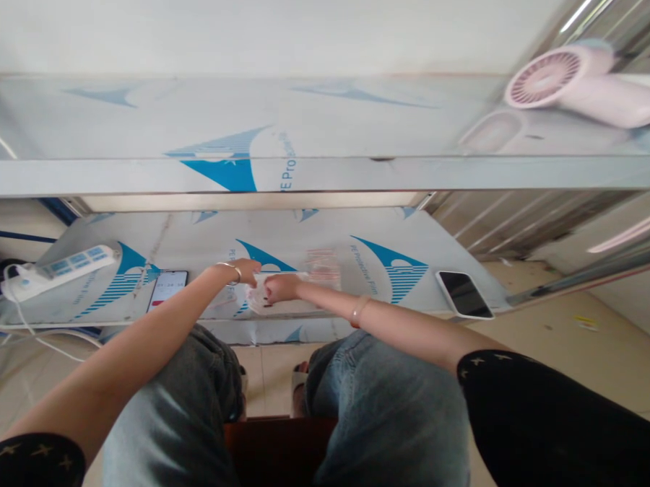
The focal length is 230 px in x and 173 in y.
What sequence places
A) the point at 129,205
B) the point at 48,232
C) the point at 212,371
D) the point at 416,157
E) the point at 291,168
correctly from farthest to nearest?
1. the point at 48,232
2. the point at 129,205
3. the point at 212,371
4. the point at 416,157
5. the point at 291,168

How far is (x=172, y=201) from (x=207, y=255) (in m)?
0.303

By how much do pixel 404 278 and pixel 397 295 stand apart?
7.3 cm

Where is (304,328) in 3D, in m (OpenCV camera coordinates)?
(-0.083, 0.443, 0.909)

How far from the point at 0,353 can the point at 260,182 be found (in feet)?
4.215

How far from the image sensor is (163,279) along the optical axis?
0.485 meters

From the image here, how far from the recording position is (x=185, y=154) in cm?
13.7

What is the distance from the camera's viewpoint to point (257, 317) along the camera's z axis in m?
0.491

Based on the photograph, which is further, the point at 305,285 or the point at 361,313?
the point at 305,285

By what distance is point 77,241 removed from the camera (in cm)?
51.5

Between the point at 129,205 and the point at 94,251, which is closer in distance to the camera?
the point at 94,251

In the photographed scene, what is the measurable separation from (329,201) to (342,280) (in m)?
0.394

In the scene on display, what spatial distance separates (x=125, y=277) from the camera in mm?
468

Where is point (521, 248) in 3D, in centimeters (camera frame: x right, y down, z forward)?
(101.4, 4.1, 162.0)

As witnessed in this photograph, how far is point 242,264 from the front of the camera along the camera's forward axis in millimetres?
403

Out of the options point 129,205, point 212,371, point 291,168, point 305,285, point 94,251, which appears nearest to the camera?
point 291,168

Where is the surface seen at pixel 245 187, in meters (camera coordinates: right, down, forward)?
(-0.059, -0.057, 0.165)

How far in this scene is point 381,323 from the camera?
1.015 ft

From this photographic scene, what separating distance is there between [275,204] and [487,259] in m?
1.369

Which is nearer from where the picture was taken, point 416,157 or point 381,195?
point 416,157

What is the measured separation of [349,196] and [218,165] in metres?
0.743

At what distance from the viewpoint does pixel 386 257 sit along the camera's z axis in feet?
2.324

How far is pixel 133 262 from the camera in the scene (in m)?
0.500
